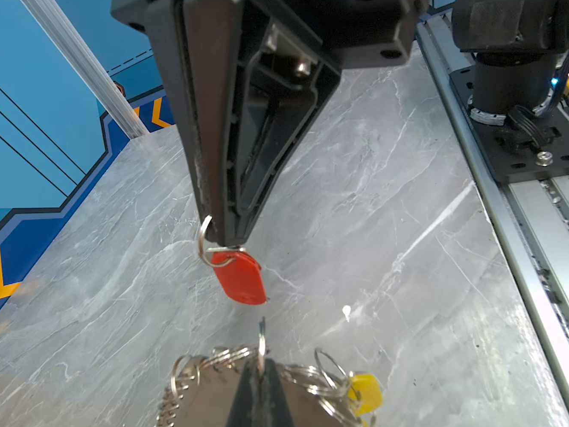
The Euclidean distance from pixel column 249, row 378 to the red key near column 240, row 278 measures 4.5 centimeters.
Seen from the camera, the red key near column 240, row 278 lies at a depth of 12.2 centimeters.
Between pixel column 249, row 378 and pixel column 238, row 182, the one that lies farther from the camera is pixel column 238, row 182.
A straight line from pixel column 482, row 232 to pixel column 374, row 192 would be 10.4 centimeters long.
